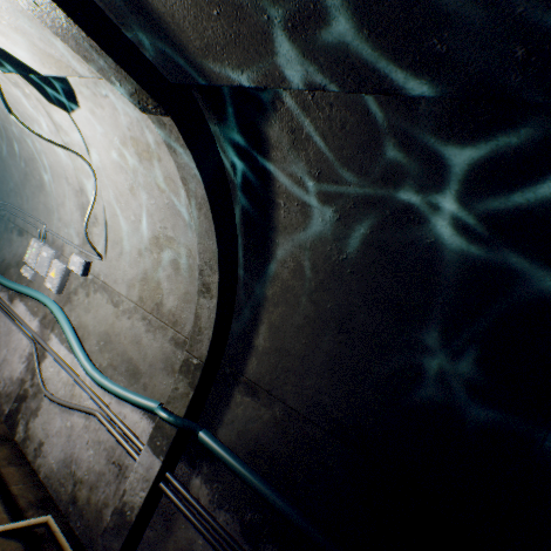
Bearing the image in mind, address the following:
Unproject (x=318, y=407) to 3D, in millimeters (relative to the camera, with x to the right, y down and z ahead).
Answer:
(318, 995, 2879)

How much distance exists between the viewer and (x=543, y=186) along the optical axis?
1.47 metres

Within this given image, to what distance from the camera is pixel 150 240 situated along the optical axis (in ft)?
12.8

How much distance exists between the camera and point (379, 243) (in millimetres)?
2192

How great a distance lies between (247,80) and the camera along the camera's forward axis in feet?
5.58

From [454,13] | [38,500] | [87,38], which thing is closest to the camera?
[454,13]

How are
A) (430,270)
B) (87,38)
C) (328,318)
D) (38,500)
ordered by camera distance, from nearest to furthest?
(87,38), (430,270), (328,318), (38,500)

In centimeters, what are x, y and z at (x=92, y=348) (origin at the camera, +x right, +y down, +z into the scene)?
(-220, 87, 442)

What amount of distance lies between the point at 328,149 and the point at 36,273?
518 centimetres

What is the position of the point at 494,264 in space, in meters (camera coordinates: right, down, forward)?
(1.04, -0.06, 1.84)

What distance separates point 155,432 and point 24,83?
377 cm

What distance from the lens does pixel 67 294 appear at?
494 cm

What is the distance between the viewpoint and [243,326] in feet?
10.8

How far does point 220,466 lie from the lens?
3225 mm

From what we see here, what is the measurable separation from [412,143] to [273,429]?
2.38 m

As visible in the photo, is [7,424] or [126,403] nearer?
[126,403]

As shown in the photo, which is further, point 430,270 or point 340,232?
point 340,232

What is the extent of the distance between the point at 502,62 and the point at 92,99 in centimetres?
317

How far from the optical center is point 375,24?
1.11 m

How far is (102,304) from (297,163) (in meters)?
3.39

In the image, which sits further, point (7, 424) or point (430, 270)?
point (7, 424)

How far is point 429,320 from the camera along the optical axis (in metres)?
2.23

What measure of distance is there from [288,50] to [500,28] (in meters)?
0.70
